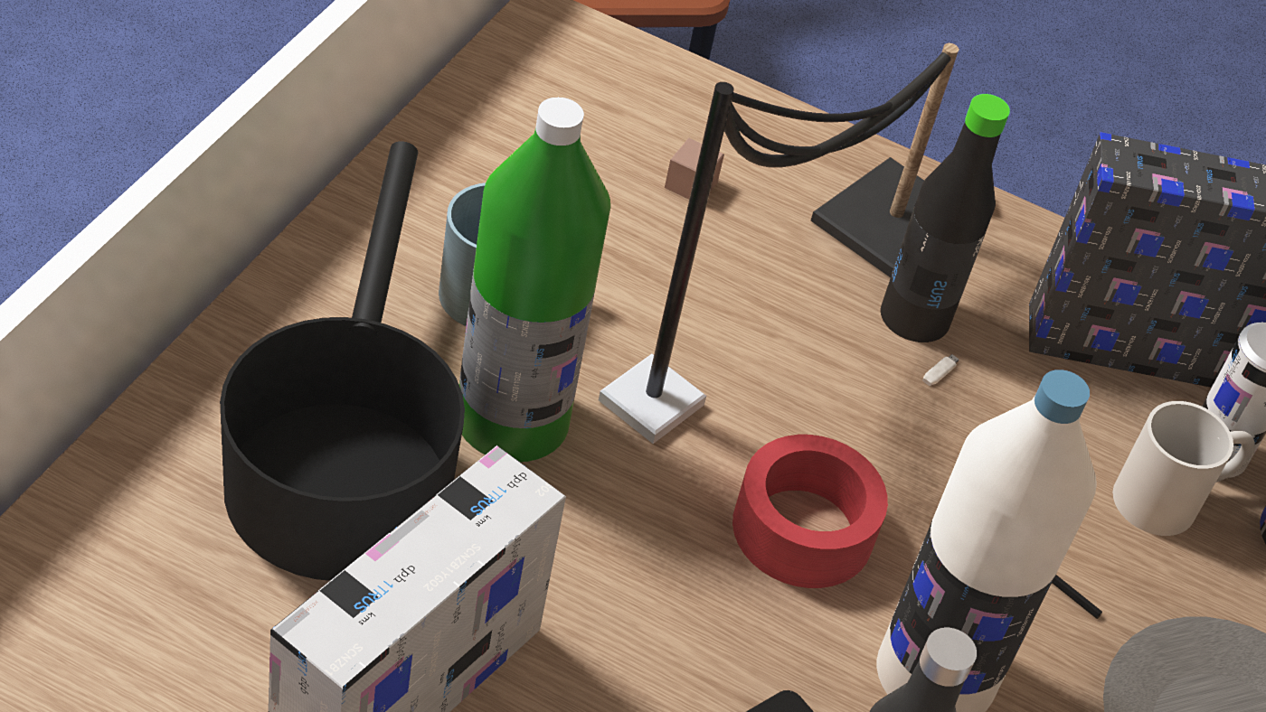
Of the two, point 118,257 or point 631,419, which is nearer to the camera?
point 118,257

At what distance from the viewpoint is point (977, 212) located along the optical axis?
1601 mm

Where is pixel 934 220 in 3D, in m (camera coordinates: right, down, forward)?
(0.236, -0.106, 1.610)

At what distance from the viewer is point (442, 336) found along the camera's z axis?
1629 mm

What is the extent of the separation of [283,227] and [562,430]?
1.082ft

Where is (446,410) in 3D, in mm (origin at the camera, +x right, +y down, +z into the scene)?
(-136, 40, 1500)

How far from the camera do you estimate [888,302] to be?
5.574ft

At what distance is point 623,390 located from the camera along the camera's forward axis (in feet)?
5.243

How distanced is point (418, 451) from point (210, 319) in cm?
20.6

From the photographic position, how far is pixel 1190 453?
63.43 inches

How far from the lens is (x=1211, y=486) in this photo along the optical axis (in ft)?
5.143

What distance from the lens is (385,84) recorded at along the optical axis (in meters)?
1.782

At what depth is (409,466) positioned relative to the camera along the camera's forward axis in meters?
1.531

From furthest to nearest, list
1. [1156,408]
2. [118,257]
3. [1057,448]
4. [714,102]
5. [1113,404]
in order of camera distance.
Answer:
[1113,404]
[1156,408]
[118,257]
[714,102]
[1057,448]

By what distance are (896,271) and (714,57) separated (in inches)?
61.64

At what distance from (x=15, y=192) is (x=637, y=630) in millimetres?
1608

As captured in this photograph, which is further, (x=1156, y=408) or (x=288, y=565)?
(x=1156, y=408)
